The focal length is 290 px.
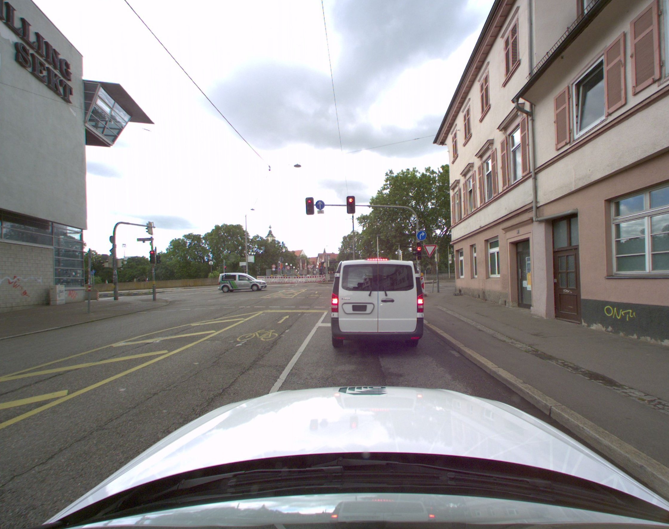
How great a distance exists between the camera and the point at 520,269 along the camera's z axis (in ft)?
35.2

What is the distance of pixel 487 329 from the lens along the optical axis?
759 cm

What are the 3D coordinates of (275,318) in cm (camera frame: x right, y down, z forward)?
(-215, 199, 1086)

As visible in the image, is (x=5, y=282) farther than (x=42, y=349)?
Yes

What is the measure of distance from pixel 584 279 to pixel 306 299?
14.8 m

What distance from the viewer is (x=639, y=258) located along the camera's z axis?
5669mm

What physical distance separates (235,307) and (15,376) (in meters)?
9.53

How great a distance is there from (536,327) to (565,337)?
4.34 feet

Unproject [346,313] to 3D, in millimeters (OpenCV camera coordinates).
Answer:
(238, 895, 5262)

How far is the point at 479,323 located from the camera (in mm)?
8609

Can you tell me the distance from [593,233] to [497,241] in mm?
4829

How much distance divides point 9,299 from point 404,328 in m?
21.3

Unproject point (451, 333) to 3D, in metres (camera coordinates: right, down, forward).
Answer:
(3.00, 1.74, 7.09)

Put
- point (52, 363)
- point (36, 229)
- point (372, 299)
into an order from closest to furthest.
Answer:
point (372, 299)
point (52, 363)
point (36, 229)

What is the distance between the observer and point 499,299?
37.2ft

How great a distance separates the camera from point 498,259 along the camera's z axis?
11.5 meters

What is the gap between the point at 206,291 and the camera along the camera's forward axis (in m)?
27.0

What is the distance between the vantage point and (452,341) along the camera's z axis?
623cm

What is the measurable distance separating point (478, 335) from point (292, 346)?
455 cm

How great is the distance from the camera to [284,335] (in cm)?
780

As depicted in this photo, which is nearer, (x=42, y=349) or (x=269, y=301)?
(x=42, y=349)

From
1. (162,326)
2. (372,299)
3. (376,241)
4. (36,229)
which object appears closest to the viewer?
(372,299)
